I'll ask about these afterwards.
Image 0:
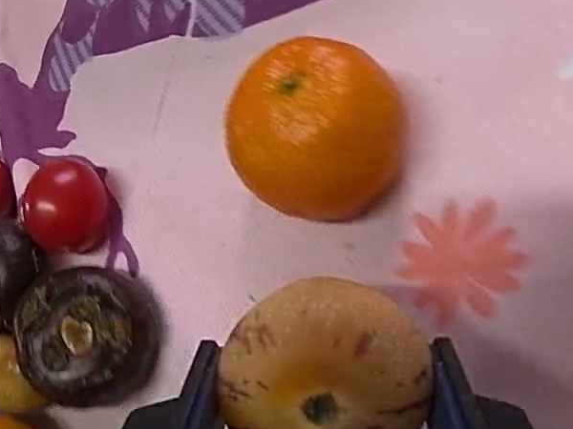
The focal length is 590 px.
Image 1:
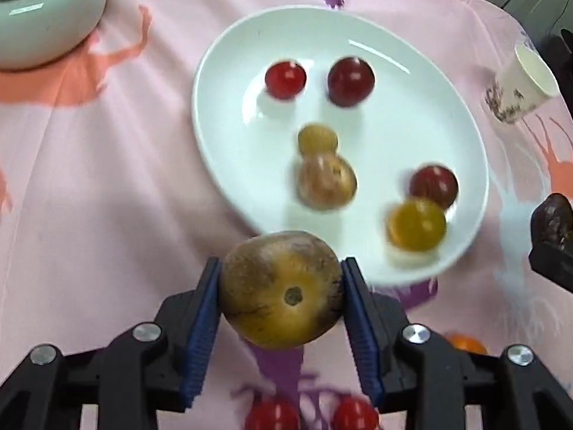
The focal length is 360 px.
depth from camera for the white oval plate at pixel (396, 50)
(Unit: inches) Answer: 13.1 inches
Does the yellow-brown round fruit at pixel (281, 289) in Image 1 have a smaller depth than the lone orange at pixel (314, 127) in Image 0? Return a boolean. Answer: True
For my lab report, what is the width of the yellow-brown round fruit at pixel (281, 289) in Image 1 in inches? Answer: 1.5 inches
